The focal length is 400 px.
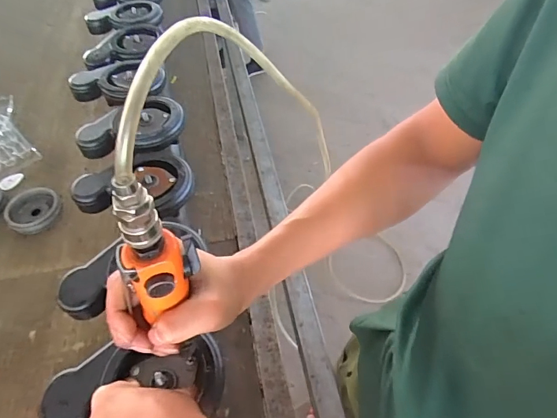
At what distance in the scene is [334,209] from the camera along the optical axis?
0.381m

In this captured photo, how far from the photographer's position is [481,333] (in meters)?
0.280

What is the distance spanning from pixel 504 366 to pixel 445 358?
0.191 ft

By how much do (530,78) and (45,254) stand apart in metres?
0.748

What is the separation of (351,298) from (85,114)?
1.105 m

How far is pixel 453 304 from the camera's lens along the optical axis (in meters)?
0.317

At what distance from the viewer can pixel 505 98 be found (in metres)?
0.281

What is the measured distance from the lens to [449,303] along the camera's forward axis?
0.323 m

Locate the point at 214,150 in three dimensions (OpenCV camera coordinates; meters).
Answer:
(-0.145, -0.136, 0.884)

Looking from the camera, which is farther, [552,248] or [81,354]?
[81,354]

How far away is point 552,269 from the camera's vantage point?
0.234m

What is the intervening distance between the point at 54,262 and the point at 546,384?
70.6cm

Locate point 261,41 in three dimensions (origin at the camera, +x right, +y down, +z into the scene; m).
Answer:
(-0.101, -0.990, 2.234)

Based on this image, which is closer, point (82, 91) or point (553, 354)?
point (553, 354)

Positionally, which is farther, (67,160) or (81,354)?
(67,160)

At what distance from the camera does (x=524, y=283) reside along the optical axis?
0.251 meters

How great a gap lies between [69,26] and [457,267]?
4.399 feet

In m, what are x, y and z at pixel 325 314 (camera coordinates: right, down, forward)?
(0.165, 0.367, 1.466)

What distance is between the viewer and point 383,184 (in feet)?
1.285

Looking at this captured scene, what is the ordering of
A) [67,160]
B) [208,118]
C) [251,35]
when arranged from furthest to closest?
[251,35] > [208,118] > [67,160]

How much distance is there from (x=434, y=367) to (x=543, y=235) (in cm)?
14.9

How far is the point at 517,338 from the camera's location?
255 millimetres

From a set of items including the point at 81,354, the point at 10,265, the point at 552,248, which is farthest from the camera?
the point at 10,265
